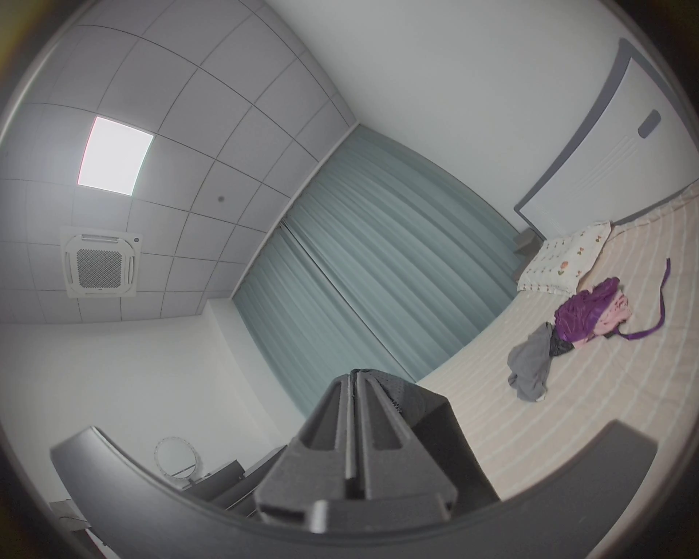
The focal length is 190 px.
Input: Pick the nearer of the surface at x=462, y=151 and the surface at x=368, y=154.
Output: the surface at x=462, y=151
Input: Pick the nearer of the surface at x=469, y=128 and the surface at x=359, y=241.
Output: the surface at x=469, y=128
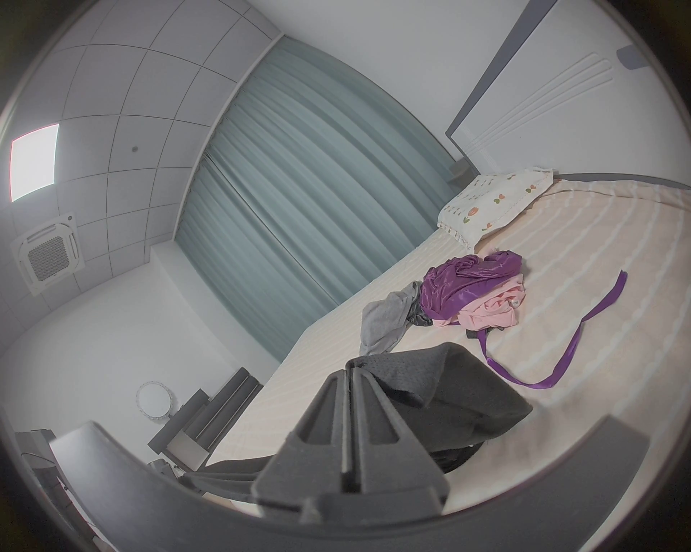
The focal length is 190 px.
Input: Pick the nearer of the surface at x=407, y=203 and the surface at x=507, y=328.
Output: the surface at x=507, y=328
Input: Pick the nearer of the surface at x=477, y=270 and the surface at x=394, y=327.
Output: the surface at x=477, y=270
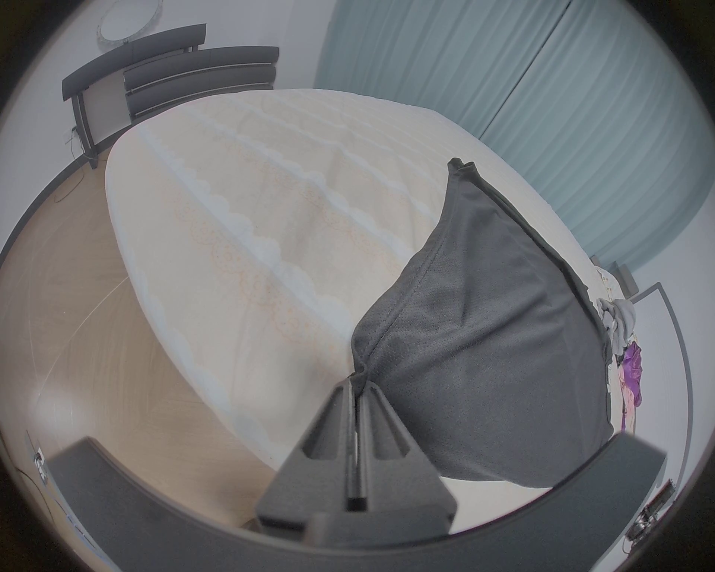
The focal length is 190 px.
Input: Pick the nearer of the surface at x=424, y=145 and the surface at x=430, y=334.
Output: the surface at x=430, y=334
